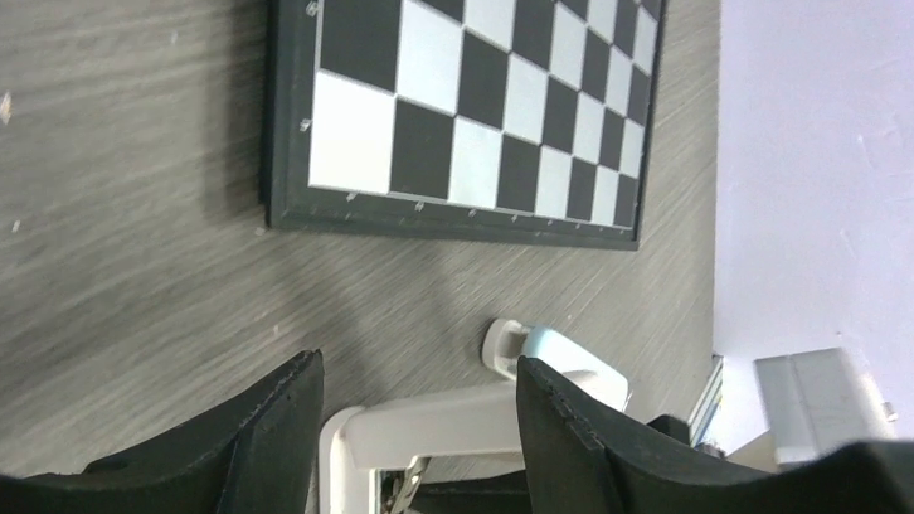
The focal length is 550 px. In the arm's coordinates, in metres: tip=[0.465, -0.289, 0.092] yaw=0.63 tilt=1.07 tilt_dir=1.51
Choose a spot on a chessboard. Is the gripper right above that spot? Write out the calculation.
Chessboard: pixel (458, 115)
Where the gripper would land: (270, 328)
Error right in the picture ~ 0.076 m
Error up in the picture ~ 0.082 m
Picture right, in the arm's axes = (cos(yaw), sin(yaw)) = (cos(0.63), sin(0.63)) = (0.808, 0.589)
Picture up, in the arm's axes = (-sin(yaw), cos(yaw)) = (-0.589, 0.808)
Move = error right * picture right + error up * picture up = 0.076 * (0.808, 0.589) + 0.082 * (-0.589, 0.808) = (0.013, 0.111) m
Goal = tip + move = (0.465, -0.289) + (0.013, 0.111) = (0.478, -0.178) m
Length of the move = sqrt(0.013**2 + 0.111**2) = 0.112 m
Lined up (within 0.02 m)? 0.112 >= 0.02, so no
